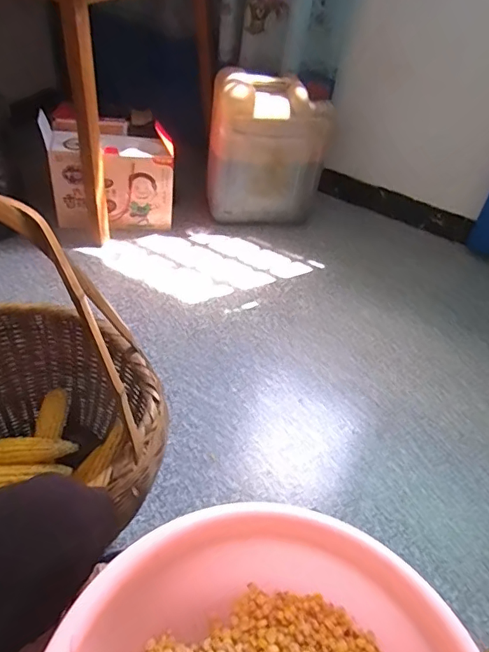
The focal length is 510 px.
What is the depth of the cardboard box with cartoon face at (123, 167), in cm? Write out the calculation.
Endpoints: (47, 162), (174, 162)
Actual size ~ 36.1 cm
Apparent size = 174 - 47 = 127 px
Depth = focal length * actual size / apparent size = 510 * 36.1 / 127 = 145.0 cm
